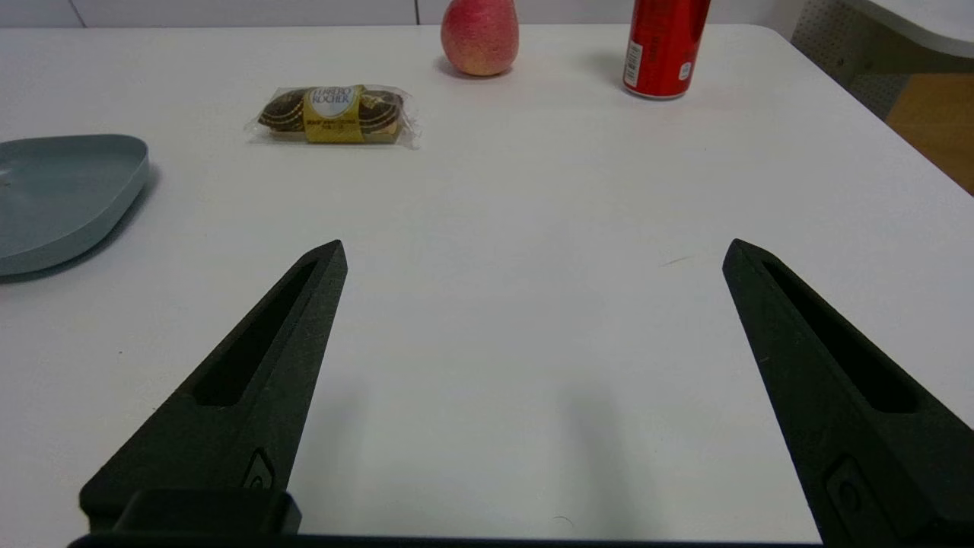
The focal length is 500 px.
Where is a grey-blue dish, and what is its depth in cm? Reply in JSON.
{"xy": [72, 177], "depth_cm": 33.6}
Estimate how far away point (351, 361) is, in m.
0.23
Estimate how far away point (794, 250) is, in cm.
28.1
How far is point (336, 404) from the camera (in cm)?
21.2
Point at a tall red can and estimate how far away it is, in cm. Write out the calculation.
Location: (664, 67)
Edge pixels: (629, 40), (697, 51)
Span in pixels = √((697 - 629)² + (51 - 40)²) = 69 px
Actual span ≈ 5.5 cm
Depth = focal length × actual span / span in pixels = 500 × 5.5 / 69 = 39.9 cm
